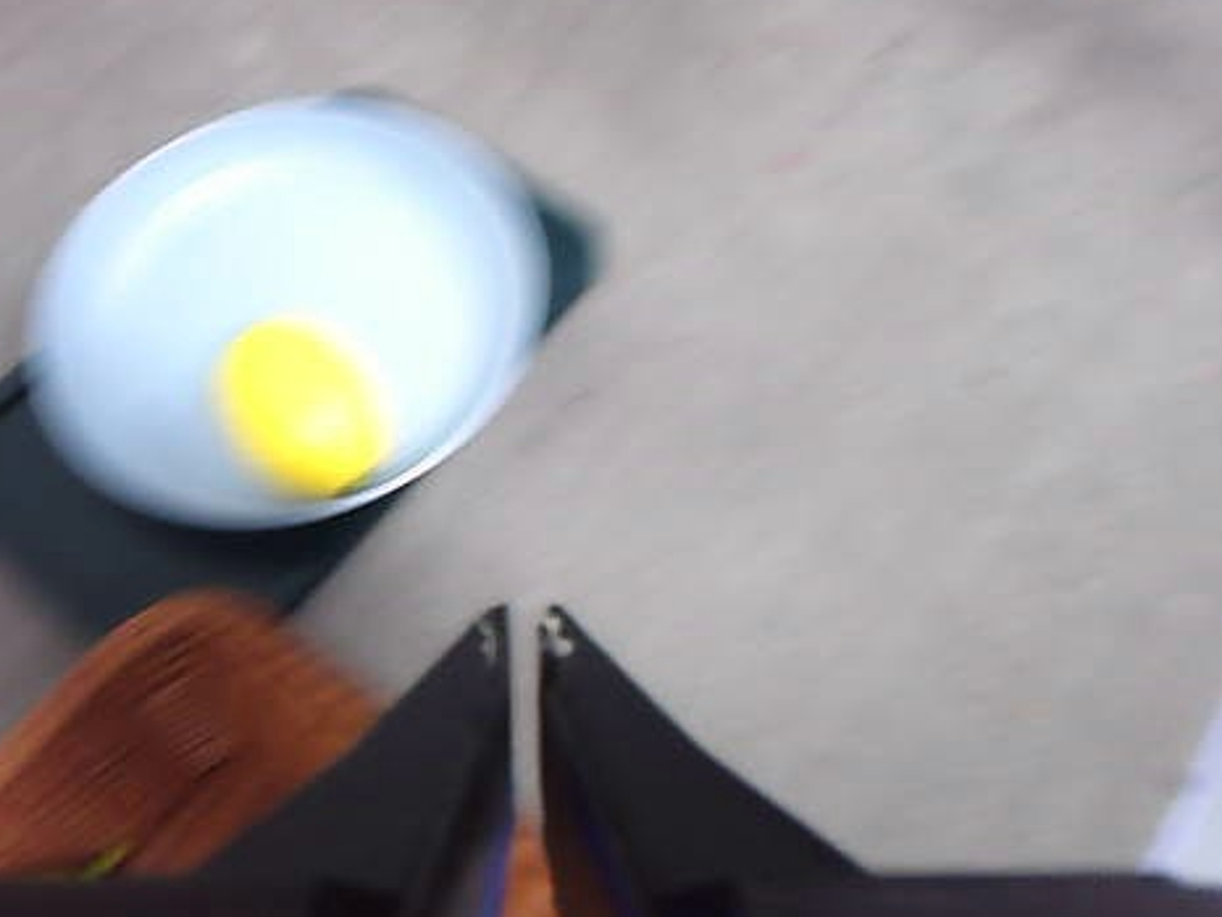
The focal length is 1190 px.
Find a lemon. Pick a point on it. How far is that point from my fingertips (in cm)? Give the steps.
Where the fingertips would meet: at (523, 647), depth ≈ 13.3 cm
Lemon: at (306, 405), depth ≈ 44.4 cm
Ahead = object depth - fingertip depth = 44.4 - 13.3 = 31.1 cm
Right of the fingertips ≈ -8.1 cm
Down from the fingertips ≈ -2.7 cm
Distance = √(ahead² + right² + down²) = √(31.1² + (-8.1)² + (-2.7)²) = 32.3 cm
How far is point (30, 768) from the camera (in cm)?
37.0
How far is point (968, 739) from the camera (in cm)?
42.1
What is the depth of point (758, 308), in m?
0.518
